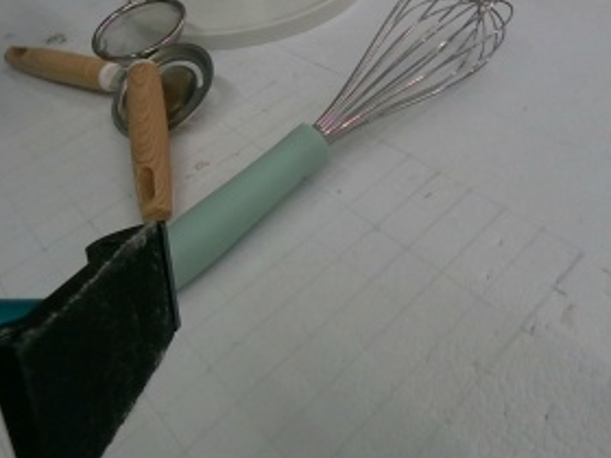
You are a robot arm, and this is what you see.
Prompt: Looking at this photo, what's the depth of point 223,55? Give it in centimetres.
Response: 34.6 centimetres

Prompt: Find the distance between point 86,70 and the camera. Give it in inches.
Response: 12.8 inches

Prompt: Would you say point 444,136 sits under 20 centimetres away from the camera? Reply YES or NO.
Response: NO

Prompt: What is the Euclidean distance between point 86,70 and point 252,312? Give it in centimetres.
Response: 22.3 centimetres

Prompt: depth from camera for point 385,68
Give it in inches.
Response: 11.9 inches

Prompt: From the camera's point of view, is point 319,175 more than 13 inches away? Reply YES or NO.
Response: NO

